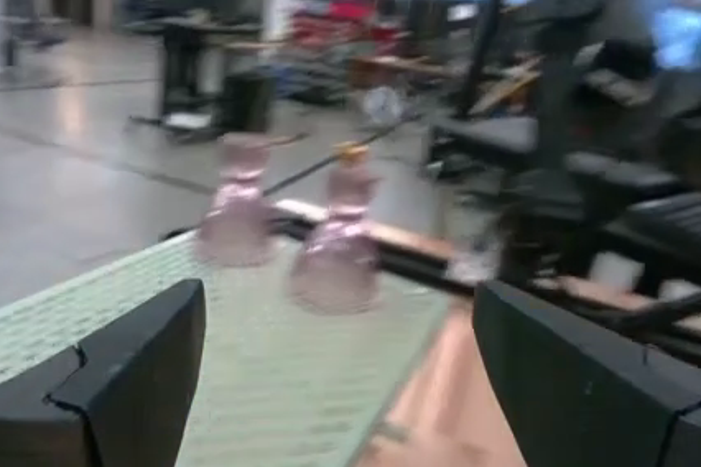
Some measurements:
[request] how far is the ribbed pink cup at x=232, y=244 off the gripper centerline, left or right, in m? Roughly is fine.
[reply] Looks like 0.06m to the left.
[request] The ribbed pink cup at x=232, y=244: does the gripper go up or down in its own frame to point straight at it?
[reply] The gripper should go down.
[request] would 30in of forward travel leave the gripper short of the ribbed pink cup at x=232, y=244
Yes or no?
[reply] no
